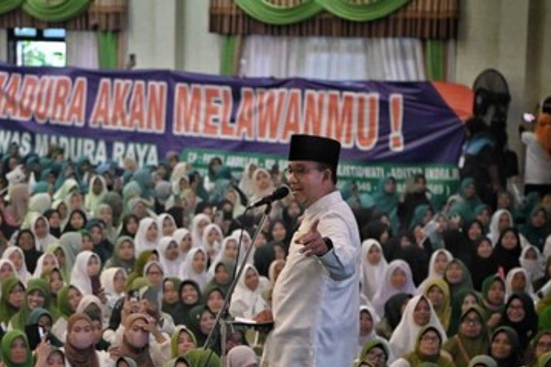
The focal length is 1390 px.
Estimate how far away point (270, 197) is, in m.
5.051
